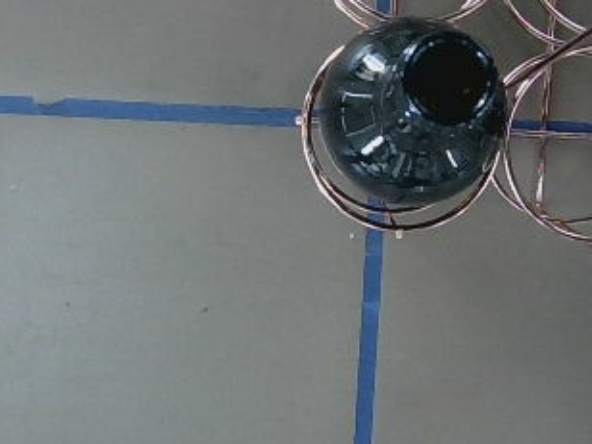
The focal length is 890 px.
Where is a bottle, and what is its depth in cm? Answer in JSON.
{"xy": [410, 97], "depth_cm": 23.7}
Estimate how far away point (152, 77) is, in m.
0.485
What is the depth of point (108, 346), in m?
0.496
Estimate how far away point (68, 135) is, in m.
0.486
